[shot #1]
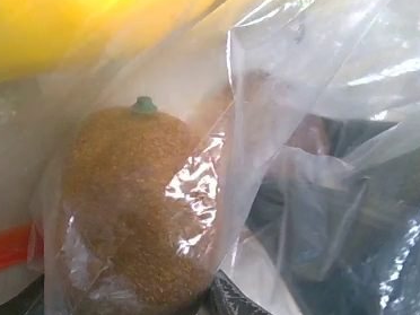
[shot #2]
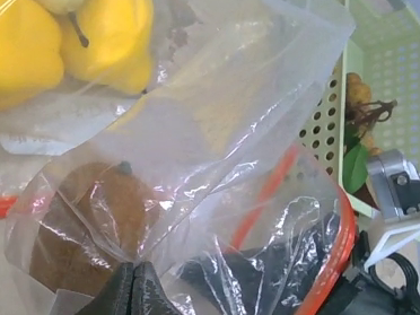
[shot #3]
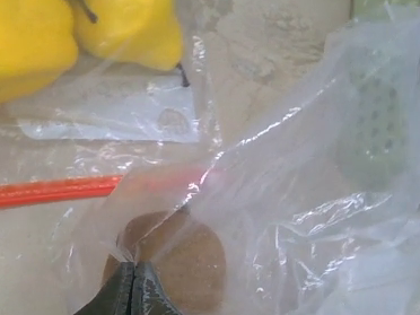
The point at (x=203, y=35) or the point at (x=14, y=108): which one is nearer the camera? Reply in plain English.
Comparing the point at (x=203, y=35) and the point at (x=14, y=108), the smaller distance from the camera belongs to the point at (x=14, y=108).
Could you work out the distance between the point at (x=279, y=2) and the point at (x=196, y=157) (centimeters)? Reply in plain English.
The distance from the point at (x=279, y=2) to the point at (x=196, y=157) is 17.4 centimeters.
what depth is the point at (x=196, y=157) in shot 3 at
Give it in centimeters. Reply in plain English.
The estimated depth of the point at (x=196, y=157) in shot 3 from the camera is 33.4 centimeters.
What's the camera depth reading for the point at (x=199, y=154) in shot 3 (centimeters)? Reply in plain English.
In camera coordinates, the point at (x=199, y=154) in shot 3 has a depth of 33.7 centimeters.
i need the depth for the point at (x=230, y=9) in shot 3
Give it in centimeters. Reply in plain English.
The z-distance from the camera to the point at (x=230, y=9) in shot 3 is 38.1 centimeters.
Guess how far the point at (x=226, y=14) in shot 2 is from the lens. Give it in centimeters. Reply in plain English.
From the look of it, the point at (x=226, y=14) in shot 2 is 45.6 centimeters from the camera.
